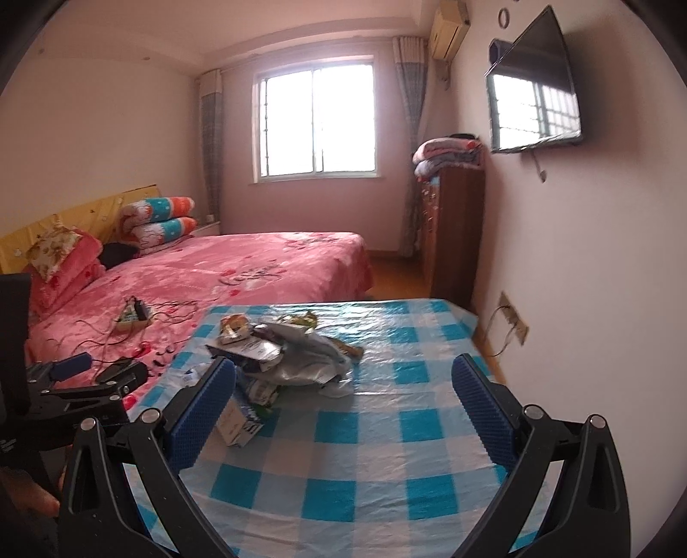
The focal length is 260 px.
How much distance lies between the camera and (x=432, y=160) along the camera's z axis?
1.447 m

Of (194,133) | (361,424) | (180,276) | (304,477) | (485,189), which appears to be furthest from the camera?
(194,133)

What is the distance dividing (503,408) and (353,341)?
0.452m

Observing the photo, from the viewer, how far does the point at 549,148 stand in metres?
0.638

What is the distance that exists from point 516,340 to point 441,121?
2218 mm

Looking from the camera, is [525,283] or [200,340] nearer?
[200,340]

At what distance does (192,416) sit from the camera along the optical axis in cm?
7.2

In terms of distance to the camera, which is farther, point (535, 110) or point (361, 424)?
point (535, 110)

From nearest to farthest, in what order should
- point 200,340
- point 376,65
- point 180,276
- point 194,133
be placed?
point 200,340 < point 180,276 < point 376,65 < point 194,133

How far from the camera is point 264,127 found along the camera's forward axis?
8.585 ft

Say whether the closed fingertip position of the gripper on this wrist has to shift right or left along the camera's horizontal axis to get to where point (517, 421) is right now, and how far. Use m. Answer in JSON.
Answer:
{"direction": "right", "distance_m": 0.054}

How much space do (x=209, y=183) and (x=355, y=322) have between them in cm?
306.1

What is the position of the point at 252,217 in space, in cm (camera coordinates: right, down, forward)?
(-111.8, -79.1, 295.6)

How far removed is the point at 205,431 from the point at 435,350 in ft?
1.497

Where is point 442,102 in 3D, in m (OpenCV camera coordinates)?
(0.968, -1.822, 2.062)

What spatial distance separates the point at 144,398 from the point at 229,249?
1418 mm

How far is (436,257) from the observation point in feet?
5.464

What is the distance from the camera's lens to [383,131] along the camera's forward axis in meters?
2.367

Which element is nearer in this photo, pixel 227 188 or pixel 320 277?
pixel 320 277

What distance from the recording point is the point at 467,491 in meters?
0.210

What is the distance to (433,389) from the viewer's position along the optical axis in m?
0.379

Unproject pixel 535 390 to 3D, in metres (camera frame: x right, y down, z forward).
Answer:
(0.700, 0.394, 0.734)

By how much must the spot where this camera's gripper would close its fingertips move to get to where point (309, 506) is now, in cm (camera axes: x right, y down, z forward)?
(-4.2, 21.0, 8.5)

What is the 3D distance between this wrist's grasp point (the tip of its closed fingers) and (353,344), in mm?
385

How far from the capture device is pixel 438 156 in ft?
4.693

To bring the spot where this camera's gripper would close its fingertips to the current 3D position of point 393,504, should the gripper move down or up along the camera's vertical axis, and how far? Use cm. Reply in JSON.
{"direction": "down", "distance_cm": 20.7}

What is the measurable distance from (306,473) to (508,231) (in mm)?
1312
